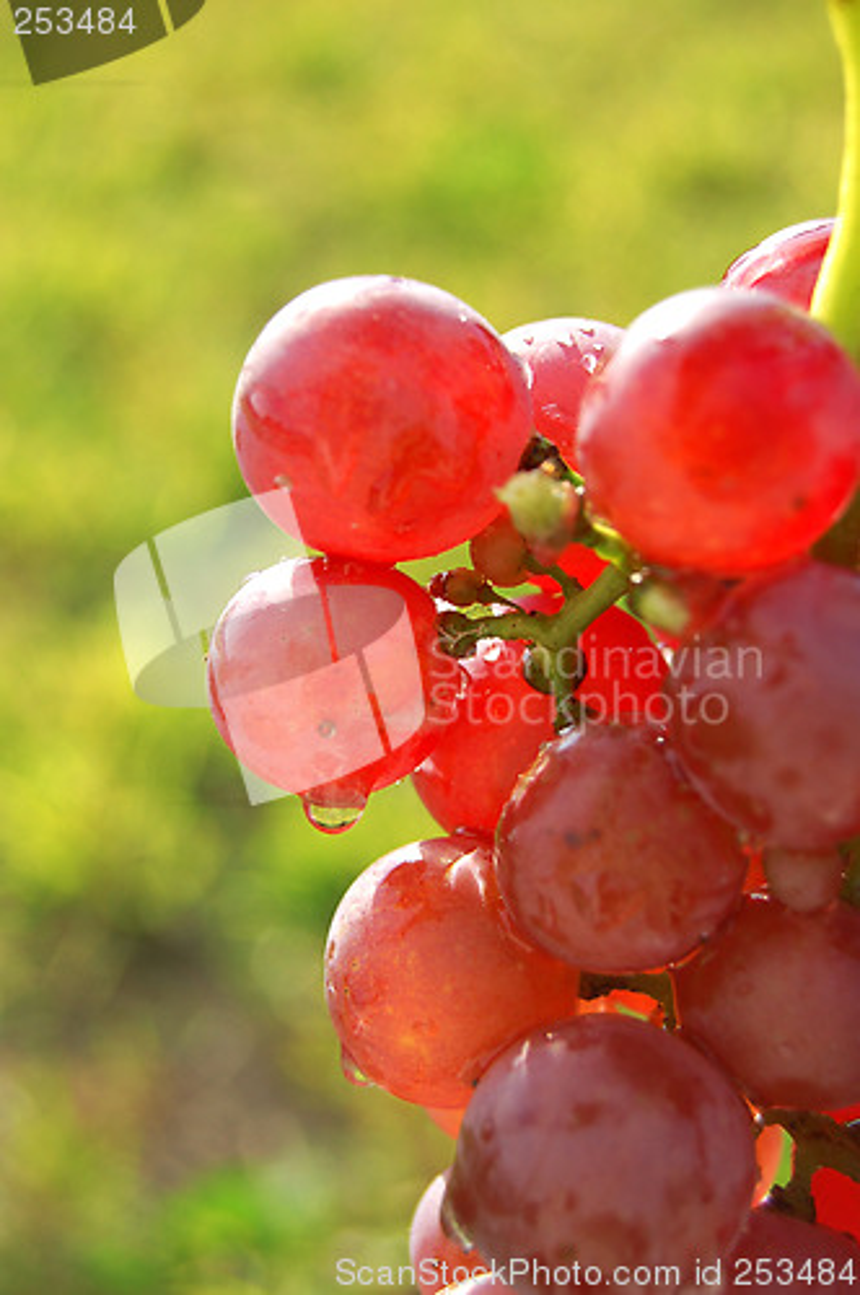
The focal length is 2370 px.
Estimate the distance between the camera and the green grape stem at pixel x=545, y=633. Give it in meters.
roughly 0.171 meters

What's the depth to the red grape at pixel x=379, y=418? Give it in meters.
roughly 0.168 meters

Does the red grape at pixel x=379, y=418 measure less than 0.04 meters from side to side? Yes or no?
yes

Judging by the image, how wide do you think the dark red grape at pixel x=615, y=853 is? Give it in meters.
roughly 0.017 meters

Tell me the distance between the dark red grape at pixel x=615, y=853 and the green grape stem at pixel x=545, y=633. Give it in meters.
roughly 0.017 meters

